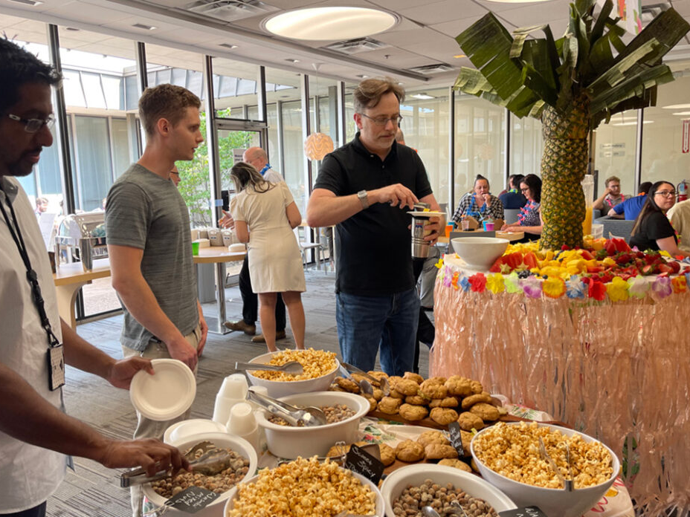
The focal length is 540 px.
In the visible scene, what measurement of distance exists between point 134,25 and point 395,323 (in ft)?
15.6

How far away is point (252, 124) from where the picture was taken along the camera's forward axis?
764 centimetres

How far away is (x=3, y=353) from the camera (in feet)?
3.41

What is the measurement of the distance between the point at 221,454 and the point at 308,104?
328 inches

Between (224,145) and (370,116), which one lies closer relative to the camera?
(370,116)

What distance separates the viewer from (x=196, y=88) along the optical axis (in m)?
7.12

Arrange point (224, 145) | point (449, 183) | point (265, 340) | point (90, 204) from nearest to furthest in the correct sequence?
point (265, 340), point (90, 204), point (224, 145), point (449, 183)

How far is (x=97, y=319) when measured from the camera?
19.4 feet

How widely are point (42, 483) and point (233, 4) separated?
4.99 metres

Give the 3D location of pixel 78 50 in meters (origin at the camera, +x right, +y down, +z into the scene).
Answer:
(-2.93, -2.29, 5.91)

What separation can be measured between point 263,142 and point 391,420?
690 centimetres

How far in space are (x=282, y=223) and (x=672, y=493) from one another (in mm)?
3047

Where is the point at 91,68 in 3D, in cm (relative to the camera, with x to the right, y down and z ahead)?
(-284, -213, 603)

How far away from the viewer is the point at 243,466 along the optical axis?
1.05 meters

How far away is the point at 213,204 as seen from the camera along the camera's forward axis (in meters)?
7.25

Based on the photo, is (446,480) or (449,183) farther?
(449,183)

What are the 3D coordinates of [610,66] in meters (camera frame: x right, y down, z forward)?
(0.95, -0.69, 1.98)

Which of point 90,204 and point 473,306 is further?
point 90,204

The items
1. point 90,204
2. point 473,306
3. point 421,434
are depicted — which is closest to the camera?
point 421,434

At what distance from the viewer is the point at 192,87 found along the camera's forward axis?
712cm

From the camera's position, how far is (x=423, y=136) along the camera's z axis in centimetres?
1092

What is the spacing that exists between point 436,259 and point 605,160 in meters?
6.10

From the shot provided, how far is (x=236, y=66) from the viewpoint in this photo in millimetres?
7568
